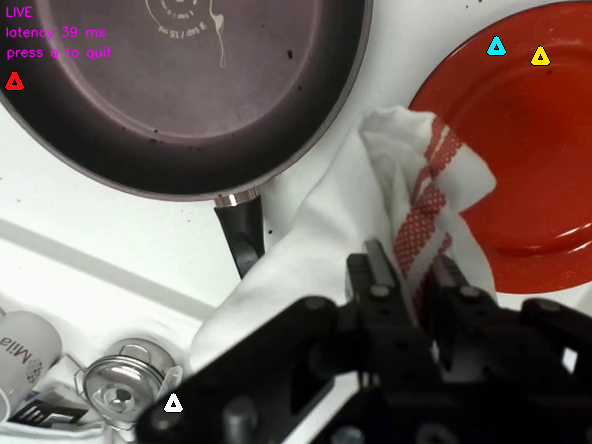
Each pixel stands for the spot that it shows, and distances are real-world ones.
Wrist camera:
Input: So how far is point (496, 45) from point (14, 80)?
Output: 388 mm
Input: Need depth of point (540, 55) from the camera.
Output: 355 mm
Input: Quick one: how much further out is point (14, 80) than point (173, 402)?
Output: 293 mm
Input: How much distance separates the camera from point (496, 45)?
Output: 350 mm
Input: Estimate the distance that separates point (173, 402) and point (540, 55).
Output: 385 mm
